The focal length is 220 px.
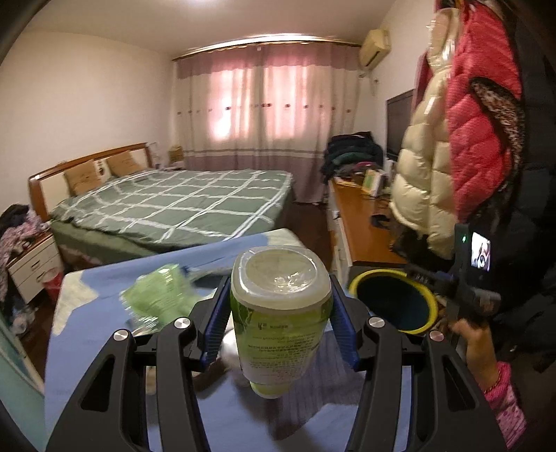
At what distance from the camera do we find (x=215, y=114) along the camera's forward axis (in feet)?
9.787

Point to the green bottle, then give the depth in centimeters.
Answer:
(279,313), 8.8 centimeters

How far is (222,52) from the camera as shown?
99.41 inches

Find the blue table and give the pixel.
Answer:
(102, 334)

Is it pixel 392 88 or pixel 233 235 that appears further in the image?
pixel 392 88

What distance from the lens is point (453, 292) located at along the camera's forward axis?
0.661ft

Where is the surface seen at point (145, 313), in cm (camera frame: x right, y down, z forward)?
(-22.2, 14.6, 29.0)

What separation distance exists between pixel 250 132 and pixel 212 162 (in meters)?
0.787

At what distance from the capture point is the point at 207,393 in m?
0.207

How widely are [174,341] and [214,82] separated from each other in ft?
12.152

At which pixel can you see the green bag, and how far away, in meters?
(155, 299), 0.303 meters

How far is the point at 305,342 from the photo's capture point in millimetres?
96

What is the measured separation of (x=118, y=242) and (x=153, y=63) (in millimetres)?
3203

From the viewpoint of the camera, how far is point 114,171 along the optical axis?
1994 mm

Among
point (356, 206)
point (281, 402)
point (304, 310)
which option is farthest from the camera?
point (356, 206)

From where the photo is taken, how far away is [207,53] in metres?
2.550

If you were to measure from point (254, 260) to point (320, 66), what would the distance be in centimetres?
337.1

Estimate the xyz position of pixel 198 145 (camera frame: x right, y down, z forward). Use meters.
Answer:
(-1.301, -1.322, 3.198)

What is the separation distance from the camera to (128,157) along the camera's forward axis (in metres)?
2.200

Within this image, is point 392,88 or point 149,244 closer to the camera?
point 149,244
